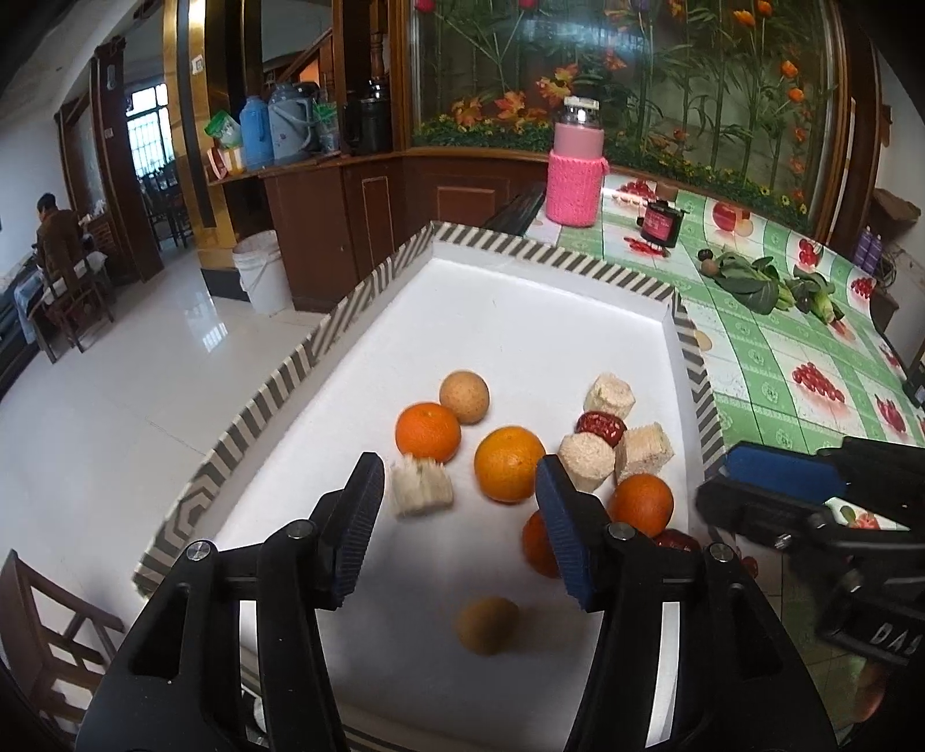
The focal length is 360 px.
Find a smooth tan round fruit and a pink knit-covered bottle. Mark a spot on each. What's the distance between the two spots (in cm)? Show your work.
Smooth tan round fruit: at (463, 390), depth ≈ 17.6 cm
Pink knit-covered bottle: at (579, 168), depth ≈ 38.7 cm
Difference across the image ≈ 31.9 cm
Depth difference = 38.7 − 17.6 = 21.1 cm
Straight-line distance = √(difference across the image² + depth difference²) = √(31.9² + 21.1²) = 38.2 cm
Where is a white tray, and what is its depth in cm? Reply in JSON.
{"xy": [535, 327], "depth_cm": 25.4}
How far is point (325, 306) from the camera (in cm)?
156.9
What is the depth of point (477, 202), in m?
1.235
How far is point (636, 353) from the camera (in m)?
0.243
